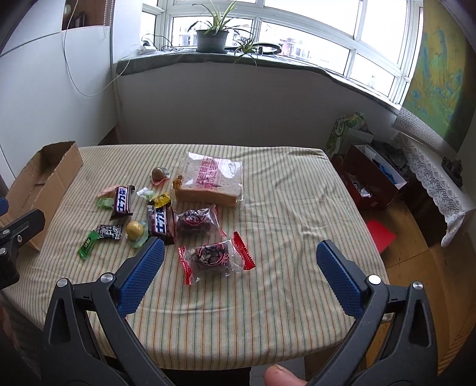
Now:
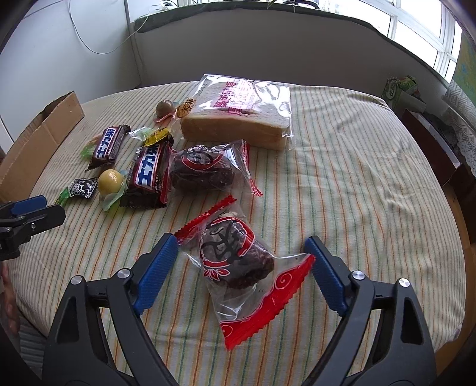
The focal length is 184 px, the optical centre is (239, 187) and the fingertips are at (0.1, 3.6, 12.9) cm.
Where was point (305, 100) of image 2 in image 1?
[254, 164]
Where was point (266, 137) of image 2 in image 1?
[227, 201]
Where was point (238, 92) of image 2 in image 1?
[210, 170]
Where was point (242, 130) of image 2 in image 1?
[213, 196]
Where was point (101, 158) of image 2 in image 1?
[122, 211]
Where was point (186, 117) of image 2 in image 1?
[179, 188]
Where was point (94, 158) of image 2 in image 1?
[116, 211]
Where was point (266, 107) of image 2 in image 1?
[227, 181]
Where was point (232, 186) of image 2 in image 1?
[209, 231]
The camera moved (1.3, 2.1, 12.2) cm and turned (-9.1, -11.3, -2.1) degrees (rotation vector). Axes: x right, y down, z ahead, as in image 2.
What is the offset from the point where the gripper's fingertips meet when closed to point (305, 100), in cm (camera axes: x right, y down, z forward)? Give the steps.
In image 1: (254, 164)
Lens distortion: too large to triangulate
Depth ≈ 23.2 cm
Right of the camera ≈ 9.5 cm
Down from the camera ≈ -12.6 cm
From the fingertips = (right, down, depth) - fingertips = (9.5, -12.6, 23.2) - (0.1, 3.6, 12.9) = (9.4, -16.2, 10.3) cm
If I closed now, would that point be between the fingertips? no
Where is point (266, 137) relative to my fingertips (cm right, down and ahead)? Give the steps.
In image 1: (227, 201)
Lens distortion: small
Corrected for the turn = (227, 201) rotated by (9.1, 11.3, 2.1) degrees = (264, 172)
Disparity in y = 172 - 137 = 35 px
Pixels from centre = 172 - 187 = -15 px
Depth = (focal length × move down - pixels from centre × move ahead) / disparity = (184 × 2.1 - (-15) × 12.2) / 35 = (386.4 - (-183)) / 35 = 569.4 / 35 = 16.3 cm
Right of the camera ≈ 2.5 cm
Down from the camera ≈ -4.6 cm
From the fingertips = (right, down, depth) - fingertips = (2.5, -4.6, 16.3) - (0.1, 3.6, 12.9) = (2.4, -8.2, 3.4) cm
If I closed now, would that point be between the fingertips? no
